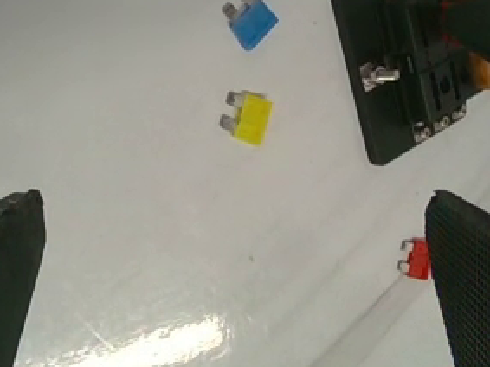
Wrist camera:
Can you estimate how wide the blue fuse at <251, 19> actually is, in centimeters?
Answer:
1.7
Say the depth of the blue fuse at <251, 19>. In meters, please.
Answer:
0.269
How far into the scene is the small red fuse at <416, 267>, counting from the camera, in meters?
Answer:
0.335
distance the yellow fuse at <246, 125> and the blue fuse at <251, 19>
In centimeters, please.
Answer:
4.2
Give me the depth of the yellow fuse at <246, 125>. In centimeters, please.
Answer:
27.0
